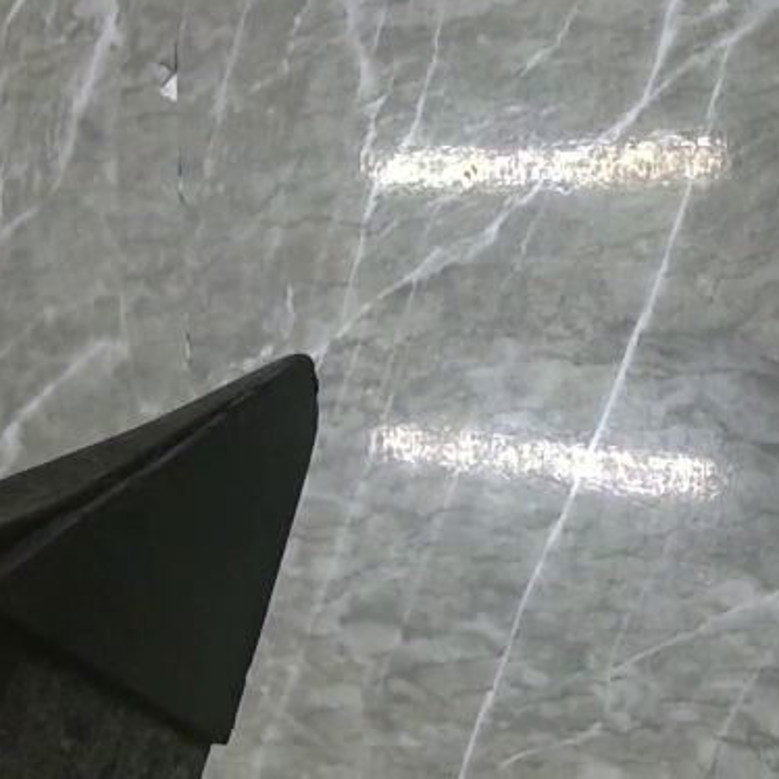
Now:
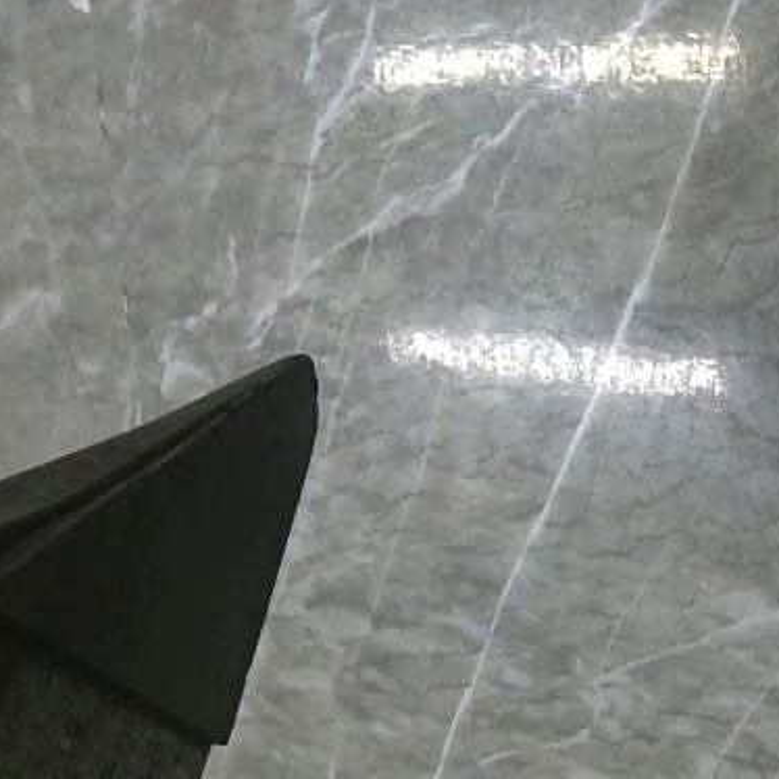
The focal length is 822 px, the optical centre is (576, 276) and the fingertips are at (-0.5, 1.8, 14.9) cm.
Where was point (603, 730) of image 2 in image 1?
[614, 722]
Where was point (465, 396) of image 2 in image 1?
[493, 419]
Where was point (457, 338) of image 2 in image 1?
[487, 367]
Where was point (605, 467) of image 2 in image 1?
[614, 475]
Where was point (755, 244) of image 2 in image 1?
[737, 279]
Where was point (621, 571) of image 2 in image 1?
[629, 569]
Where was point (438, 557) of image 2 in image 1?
[466, 567]
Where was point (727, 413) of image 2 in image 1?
[718, 422]
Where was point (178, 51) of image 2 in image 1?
[252, 131]
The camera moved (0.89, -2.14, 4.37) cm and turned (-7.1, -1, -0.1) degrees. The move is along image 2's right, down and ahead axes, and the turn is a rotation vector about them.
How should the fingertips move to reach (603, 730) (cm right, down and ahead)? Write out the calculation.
Match in image 1: (614, 722)
Lens distortion: small
Without the rotation = (614, 722) rotated by (7.1, 1, 0.1) degrees = (625, 598)
Shift in y = 598 - 730 = -132 px
Pixels from centre = 598 - 276 = 322 px
Depth = (focal length * move down - pixels from centre * move ahead) / shift = (822 * (-2.14) - 322 * 4.37) / (-132) = (-1759.08 - 1407.14) / (-132) = -3166.22 / (-132) = 24.0 cm
Right of the camera = (x - centre x) * depth / focal length = (603 - 576) * 24.0 / 822 = 0.8 cm
Down from the camera = (y - centre y) * depth / focal length = (730 - 276) * 24.0 / 822 = 13.3 cm
From the fingertips = (right, down, depth) - fingertips = (0.8, 13.3, 24.0) - (-0.5, 1.8, 14.9) = (1.3, 11.5, 9.1) cm
Would the fingertips close on that exact spot? no
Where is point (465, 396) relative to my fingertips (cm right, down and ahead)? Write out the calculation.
Match in image 1: (493, 419)
Lens distortion: small
Without the rotation = (493, 419) rotated by (7.1, 1, 0.1) degrees = (508, 315)
Shift in y = 315 - 396 = -81 px
Pixels from centre = 315 - 276 = 39 px
Depth = (focal length * move down - pixels from centre * move ahead) / shift = (822 * (-2.14) - 39 * 4.37) / (-81) = (-1759.08 - 170.43) / (-81) = -1929.51 / (-81) = 23.8 cm
Right of the camera = (x - centre x) * depth / focal length = (465 - 576) * 23.8 / 822 = -3.2 cm
Down from the camera = (y - centre y) * depth / focal length = (396 - 276) * 23.8 / 822 = 3.5 cm
From the fingertips = (right, down, depth) - fingertips = (-3.2, 3.5, 23.8) - (-0.5, 1.8, 14.9) = (-2.7, 1.7, 8.9) cm
Would the fingertips close on that exact spot? no
